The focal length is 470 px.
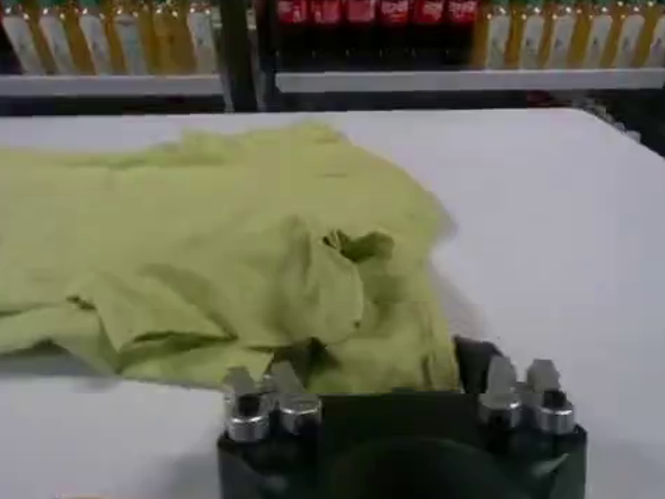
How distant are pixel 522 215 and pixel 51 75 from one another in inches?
42.16

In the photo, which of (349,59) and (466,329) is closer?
(466,329)

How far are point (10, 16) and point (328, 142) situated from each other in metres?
0.91

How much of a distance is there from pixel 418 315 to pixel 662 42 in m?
1.13

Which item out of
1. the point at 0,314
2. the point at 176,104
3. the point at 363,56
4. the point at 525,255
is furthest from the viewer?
the point at 176,104

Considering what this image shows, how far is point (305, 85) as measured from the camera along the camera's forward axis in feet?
3.35

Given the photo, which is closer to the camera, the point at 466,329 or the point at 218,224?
the point at 466,329

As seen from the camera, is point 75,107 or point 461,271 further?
point 75,107

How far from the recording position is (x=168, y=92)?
1039mm

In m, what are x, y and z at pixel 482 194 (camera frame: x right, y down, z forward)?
(0.125, -0.045, 0.376)

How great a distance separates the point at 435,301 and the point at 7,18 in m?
1.15

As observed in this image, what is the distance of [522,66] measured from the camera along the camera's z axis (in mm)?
1011

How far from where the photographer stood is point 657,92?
3.449 feet

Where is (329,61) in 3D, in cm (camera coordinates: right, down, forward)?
(-0.4, -40.9, 102.1)

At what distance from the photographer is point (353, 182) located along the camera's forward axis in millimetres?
394

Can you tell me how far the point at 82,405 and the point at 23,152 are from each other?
344 mm

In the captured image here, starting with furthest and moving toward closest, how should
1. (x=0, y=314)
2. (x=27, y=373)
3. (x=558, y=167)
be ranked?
(x=558, y=167), (x=0, y=314), (x=27, y=373)

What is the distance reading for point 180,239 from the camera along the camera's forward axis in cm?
31.9

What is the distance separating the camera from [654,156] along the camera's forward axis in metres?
0.45

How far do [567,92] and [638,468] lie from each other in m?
1.25

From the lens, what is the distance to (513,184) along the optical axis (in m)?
0.39

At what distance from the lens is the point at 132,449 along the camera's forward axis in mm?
190

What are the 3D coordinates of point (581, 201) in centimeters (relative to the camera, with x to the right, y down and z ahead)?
(20.5, -4.0, 36.6)
